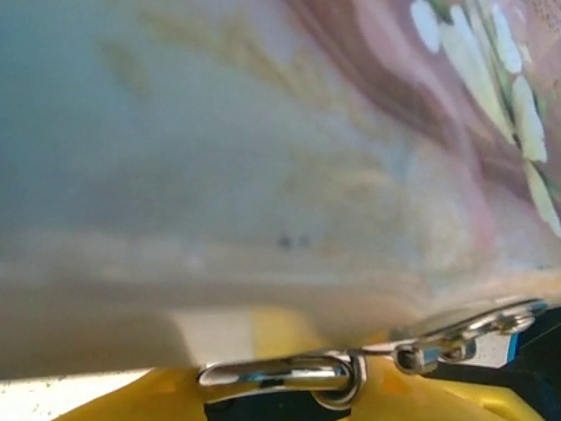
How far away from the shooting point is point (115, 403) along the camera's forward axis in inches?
2.87

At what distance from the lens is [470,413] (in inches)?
2.80

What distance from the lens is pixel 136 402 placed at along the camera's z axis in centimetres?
7.4

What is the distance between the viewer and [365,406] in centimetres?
7.4

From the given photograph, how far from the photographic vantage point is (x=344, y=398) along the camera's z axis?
7.7 cm

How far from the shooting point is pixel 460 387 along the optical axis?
14.5 centimetres

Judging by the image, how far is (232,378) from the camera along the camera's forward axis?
0.08 m

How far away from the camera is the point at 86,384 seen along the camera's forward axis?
0.18 metres
